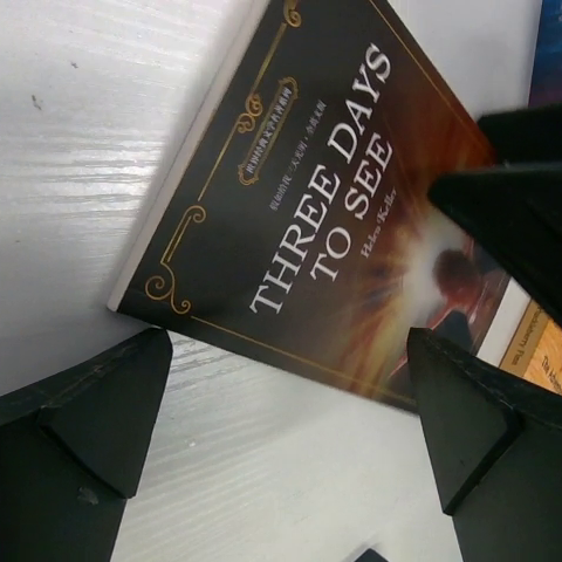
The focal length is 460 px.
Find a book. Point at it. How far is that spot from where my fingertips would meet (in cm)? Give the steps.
Where the fingertips would meet: at (286, 337), depth ≈ 14.9 cm
Book: at (294, 248), depth ≈ 16.7 cm
Ahead = object depth - fingertip depth = 16.7 - 14.9 = 1.8 cm
Right of the fingertips ≈ 0.2 cm
Down from the fingertips ≈ -3.0 cm
Total distance = √(ahead² + right² + down²) = √(1.8² + 0.2² + (-3.0)²) = 3.5 cm
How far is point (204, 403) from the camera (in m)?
0.166
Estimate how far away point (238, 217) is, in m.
0.149
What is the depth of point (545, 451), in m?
0.067
